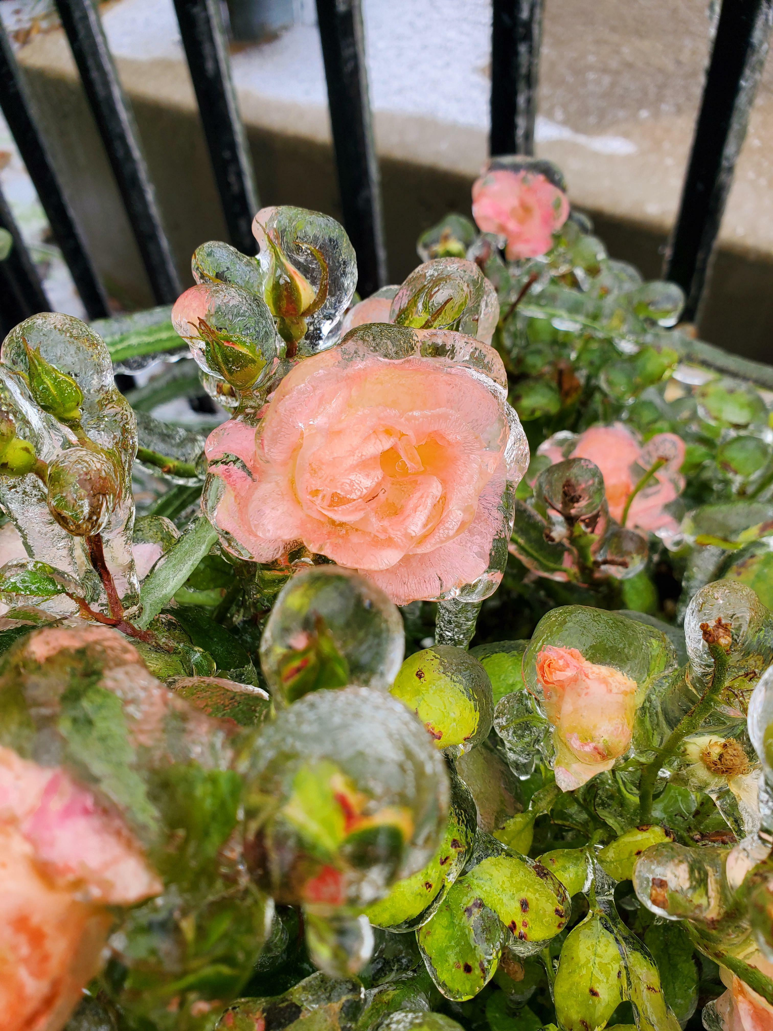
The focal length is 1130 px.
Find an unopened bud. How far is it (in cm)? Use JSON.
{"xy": [293, 291], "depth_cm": 27.8}
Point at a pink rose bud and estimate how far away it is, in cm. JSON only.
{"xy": [584, 714], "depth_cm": 25.1}
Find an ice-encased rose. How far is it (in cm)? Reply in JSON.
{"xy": [380, 464], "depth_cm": 24.3}
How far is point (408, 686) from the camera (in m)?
0.26
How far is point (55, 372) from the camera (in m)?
0.26
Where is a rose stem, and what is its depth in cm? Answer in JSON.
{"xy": [684, 724], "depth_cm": 25.0}
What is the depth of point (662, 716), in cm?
26.0
